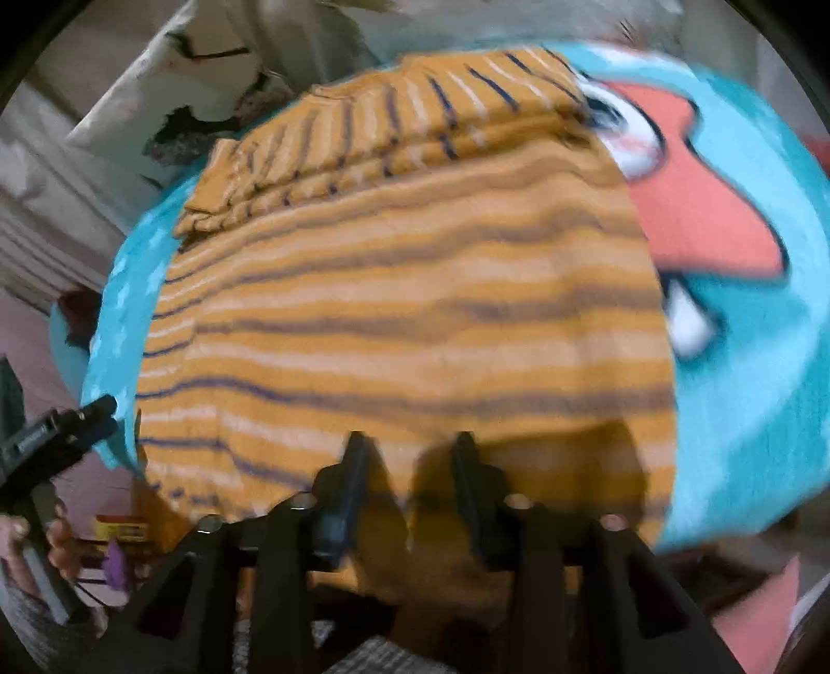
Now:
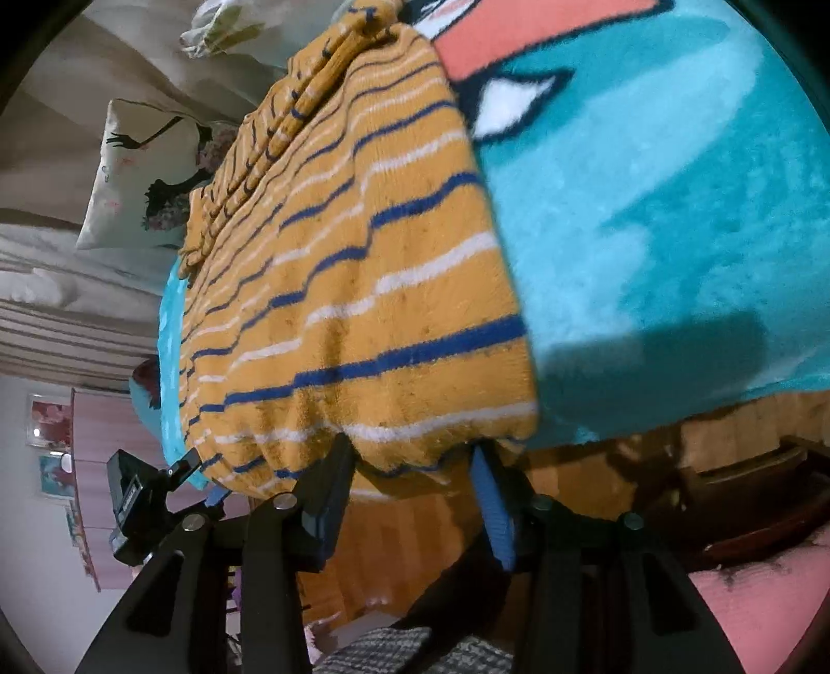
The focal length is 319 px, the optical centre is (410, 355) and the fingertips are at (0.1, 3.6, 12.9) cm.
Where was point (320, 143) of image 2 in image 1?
[502, 220]
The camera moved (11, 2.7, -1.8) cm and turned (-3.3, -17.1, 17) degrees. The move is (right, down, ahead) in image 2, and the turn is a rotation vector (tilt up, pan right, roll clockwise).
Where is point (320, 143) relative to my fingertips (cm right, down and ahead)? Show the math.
Same point in image 1: (502, 220)
Lens distortion: too large to triangulate
Estimated depth ≈ 14.7 cm
Right of the camera ≈ -5.1 cm
Down from the camera ≈ -12.1 cm
From the fingertips = (right, down, depth) - fingertips = (-5.1, -12.1, 14.7) - (0.1, 3.6, 12.9) = (-5.2, -15.7, 1.8) cm
Between the fingers? no
